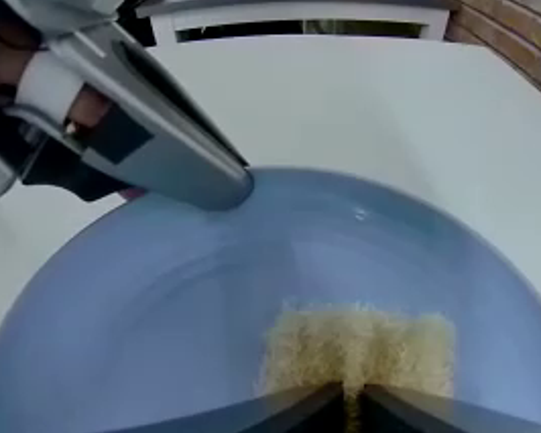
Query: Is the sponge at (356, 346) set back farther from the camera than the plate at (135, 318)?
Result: no
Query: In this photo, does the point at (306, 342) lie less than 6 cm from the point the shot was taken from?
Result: no
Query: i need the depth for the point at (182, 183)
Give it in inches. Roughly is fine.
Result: Maybe 5 in.
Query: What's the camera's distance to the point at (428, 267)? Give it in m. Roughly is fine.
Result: It's about 0.13 m away.
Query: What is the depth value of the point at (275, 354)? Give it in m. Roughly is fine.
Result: It's 0.12 m away.
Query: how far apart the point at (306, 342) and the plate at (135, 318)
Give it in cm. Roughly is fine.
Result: About 9 cm apart.
